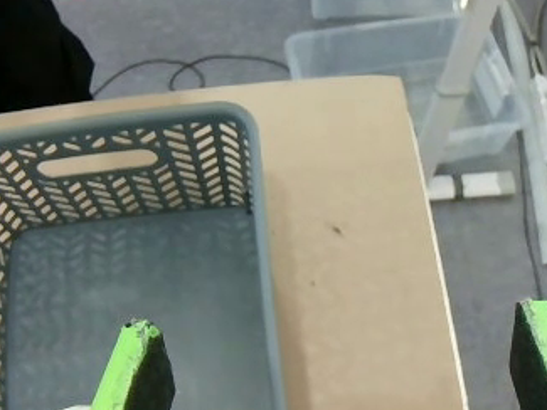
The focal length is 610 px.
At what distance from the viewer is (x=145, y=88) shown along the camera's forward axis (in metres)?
1.642

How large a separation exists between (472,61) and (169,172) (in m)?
0.703

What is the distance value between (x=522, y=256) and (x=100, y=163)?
1.170 m

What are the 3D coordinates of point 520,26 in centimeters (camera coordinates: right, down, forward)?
(71.5, -52.9, 164.4)

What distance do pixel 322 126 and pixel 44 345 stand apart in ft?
0.910

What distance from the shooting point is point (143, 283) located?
44.8cm

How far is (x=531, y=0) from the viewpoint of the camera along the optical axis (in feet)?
5.629

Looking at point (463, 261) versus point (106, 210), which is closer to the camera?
point (106, 210)

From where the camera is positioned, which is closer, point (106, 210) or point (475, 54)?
point (106, 210)

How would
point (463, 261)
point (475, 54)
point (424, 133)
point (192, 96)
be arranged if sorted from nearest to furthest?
1. point (192, 96)
2. point (475, 54)
3. point (424, 133)
4. point (463, 261)

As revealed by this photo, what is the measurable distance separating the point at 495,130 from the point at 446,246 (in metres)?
0.303

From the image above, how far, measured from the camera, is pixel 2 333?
431 millimetres

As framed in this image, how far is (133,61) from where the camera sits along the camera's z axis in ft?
5.507

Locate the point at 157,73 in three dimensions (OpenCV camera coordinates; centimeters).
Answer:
(-32.7, -36.2, 166.0)

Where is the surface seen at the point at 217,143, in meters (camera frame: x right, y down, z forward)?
(-0.035, -0.038, 0.386)

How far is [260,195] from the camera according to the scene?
0.332 m

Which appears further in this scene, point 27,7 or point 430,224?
point 27,7

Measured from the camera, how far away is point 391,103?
50.0cm

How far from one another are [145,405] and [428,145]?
3.694 feet

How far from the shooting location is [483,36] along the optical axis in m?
0.893

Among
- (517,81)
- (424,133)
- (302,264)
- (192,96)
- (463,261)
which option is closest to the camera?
(302,264)

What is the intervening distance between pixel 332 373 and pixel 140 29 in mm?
1516

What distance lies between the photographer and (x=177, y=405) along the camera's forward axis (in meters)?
0.410
